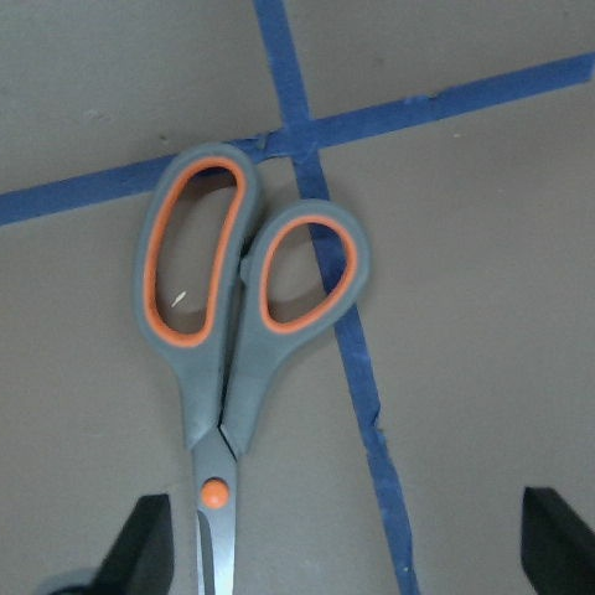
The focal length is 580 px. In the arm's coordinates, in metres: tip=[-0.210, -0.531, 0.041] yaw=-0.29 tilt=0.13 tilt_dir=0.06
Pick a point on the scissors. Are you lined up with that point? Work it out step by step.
Scissors: pixel (221, 393)
Where the gripper would land: (317, 450)
Offset right in the picture ≈ -0.034 m
Offset up in the picture ≈ 0.022 m
Picture right, in the arm's axes = (cos(yaw), sin(yaw)) = (cos(-0.29), sin(-0.29)) = (0.958, -0.286)
Picture up, in the arm's axes = (-sin(yaw), cos(yaw)) = (0.286, 0.958)
Move = offset right × picture right + offset up × picture up = -0.034 × (0.958, -0.286) + 0.022 × (0.286, 0.958) = (-0.026, 0.031) m
Goal = tip + move = (-0.210, -0.531) + (-0.026, 0.031) = (-0.236, -0.500) m
Length of the move = √((-0.026)² + 0.031²) = 0.040 m
Lined up (within 0.02 m)? 0.040 ≥ 0.02, so no
